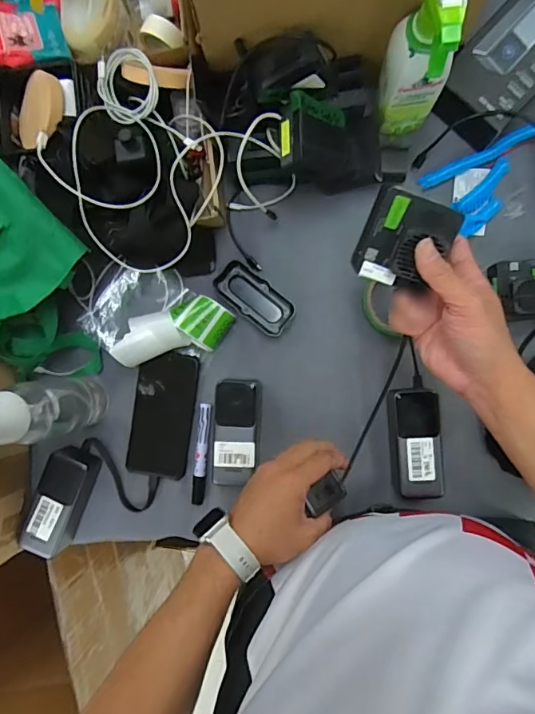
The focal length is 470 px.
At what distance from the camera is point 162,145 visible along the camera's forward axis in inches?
21.33

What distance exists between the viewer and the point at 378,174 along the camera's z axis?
1.882ft

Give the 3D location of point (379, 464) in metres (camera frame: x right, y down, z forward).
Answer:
(0.145, 0.139, 0.607)

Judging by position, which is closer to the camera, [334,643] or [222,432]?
[334,643]

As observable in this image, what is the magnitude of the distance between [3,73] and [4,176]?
0.157 meters

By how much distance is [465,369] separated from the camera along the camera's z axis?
0.391 m

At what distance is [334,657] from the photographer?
0.262 metres

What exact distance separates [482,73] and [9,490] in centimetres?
75.7

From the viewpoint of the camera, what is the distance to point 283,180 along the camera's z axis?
58.9cm

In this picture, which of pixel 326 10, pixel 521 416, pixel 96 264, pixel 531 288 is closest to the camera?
pixel 521 416

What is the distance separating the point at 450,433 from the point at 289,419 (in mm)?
213

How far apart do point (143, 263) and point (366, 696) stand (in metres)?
0.479

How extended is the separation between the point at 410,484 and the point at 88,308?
469 millimetres

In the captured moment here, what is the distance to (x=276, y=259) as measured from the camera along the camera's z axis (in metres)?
0.619

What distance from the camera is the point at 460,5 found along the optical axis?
0.390 meters

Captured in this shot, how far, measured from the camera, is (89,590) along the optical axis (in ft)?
2.790

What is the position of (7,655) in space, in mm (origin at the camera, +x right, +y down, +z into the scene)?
(-609, 698, 1102)

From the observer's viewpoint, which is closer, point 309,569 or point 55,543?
point 309,569

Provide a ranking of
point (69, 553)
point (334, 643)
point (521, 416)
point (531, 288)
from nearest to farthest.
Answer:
point (334, 643) → point (521, 416) → point (531, 288) → point (69, 553)

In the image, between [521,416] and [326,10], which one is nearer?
[521,416]

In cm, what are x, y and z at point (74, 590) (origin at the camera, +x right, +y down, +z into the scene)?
(-33.0, 40.0, 80.6)

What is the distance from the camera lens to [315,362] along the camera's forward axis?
618 millimetres

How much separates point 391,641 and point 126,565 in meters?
0.876
